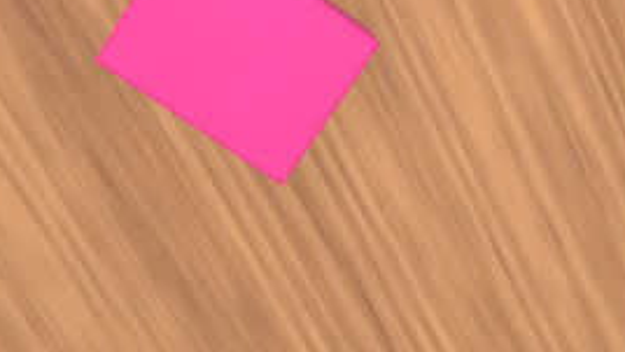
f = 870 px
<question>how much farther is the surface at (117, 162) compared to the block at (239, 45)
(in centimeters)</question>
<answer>About 6.4 centimeters</answer>
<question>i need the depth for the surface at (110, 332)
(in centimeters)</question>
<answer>About 27.3 centimeters</answer>
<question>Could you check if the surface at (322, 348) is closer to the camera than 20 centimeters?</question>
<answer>No</answer>
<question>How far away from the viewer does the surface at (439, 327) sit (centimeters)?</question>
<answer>About 27.1 centimeters</answer>
